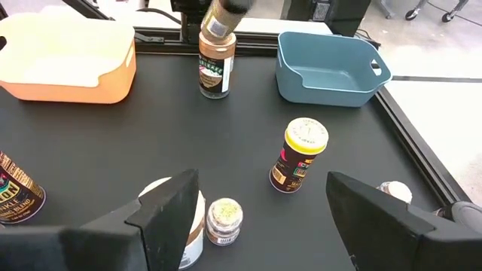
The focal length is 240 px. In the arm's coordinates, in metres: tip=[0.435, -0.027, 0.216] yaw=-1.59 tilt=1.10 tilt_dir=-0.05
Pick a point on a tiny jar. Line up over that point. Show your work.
Tiny jar: at (222, 220)
Going straight down, the gripper lands: below the picture
Error right in the picture ≈ -0.020 m
Error up in the picture ≈ 0.047 m
Picture right, in the arm's axes = (cos(yaw), sin(yaw)) = (cos(-1.59), sin(-1.59)) = (-0.019, -1.000)
Picture up, in the arm's axes = (-sin(yaw), cos(yaw)) = (1.000, -0.019)
Move = error right × picture right + error up × picture up = -0.020 × (-0.019, -1.000) + 0.047 × (1.000, -0.019) = (0.047, 0.019) m
New position = tip + move = (0.435, -0.027) + (0.047, 0.019) = (0.482, -0.008) m
Distance to move = √(0.047² + 0.019²) = 0.051 m
Lined up already (within 0.02 m)? 0.051 ≥ 0.02, so no
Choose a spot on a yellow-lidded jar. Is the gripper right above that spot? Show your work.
Yellow-lidded jar: at (297, 153)
Going straight down, the gripper lands: below the picture
Error right in the picture ≈ 0.062 m
Error up in the picture ≈ 0.115 m
Picture right, in the arm's axes = (cos(yaw), sin(yaw)) = (cos(-1.59), sin(-1.59)) = (-0.019, -1.000)
Picture up, in the arm's axes = (-sin(yaw), cos(yaw)) = (1.000, -0.019)
Move = error right × picture right + error up × picture up = 0.062 × (-0.019, -1.000) + 0.115 × (1.000, -0.019) = (0.114, -0.064) m
New position = tip + move = (0.435, -0.027) + (0.114, -0.064) = (0.549, -0.091) m
Distance to move = √(0.114² + (-0.064)²) = 0.131 m
Lined up (within 0.02 m)? 0.131 ≥ 0.02, so no
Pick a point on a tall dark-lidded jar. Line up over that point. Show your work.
Tall dark-lidded jar: at (224, 18)
Going straight down, the gripper lands: below the picture
Error right in the picture ≈ -0.032 m
Error up in the picture ≈ 0.274 m
Picture right, in the arm's axes = (cos(yaw), sin(yaw)) = (cos(-1.59), sin(-1.59)) = (-0.019, -1.000)
Picture up, in the arm's axes = (-sin(yaw), cos(yaw)) = (1.000, -0.019)
Move = error right × picture right + error up × picture up = -0.032 × (-0.019, -1.000) + 0.274 × (1.000, -0.019) = (0.275, 0.027) m
New position = tip + move = (0.435, -0.027) + (0.275, 0.027) = (0.710, 0.000) m
Distance to move = √(0.275² + 0.027²) = 0.276 m
Lined up already (within 0.02 m)? 0.276 ≥ 0.02, so no
